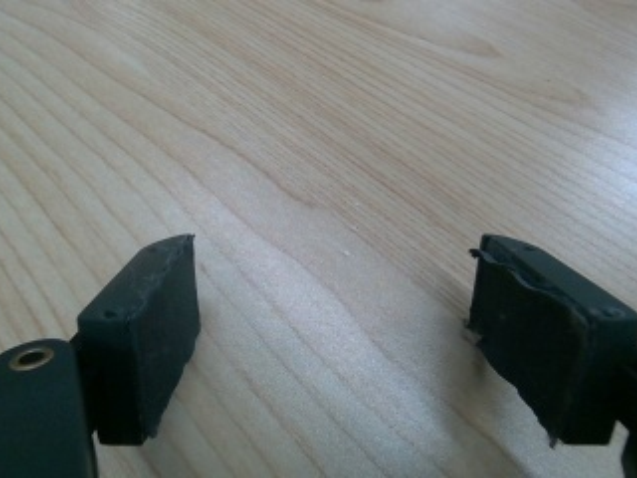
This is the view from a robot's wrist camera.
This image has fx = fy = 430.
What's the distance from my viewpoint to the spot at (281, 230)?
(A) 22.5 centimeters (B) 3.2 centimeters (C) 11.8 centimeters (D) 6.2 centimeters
(C) 11.8 centimeters
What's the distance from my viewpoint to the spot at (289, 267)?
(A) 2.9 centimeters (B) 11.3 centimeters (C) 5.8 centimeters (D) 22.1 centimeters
(B) 11.3 centimeters
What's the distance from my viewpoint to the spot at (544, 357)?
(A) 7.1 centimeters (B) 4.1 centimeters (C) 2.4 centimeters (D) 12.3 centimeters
(A) 7.1 centimeters
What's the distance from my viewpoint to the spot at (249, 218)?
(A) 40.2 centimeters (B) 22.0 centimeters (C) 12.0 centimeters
(C) 12.0 centimeters
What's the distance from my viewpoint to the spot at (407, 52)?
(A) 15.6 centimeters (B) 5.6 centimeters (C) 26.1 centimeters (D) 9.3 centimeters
(A) 15.6 centimeters
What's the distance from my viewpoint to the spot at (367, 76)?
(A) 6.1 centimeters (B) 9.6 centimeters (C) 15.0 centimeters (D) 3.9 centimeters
(C) 15.0 centimeters
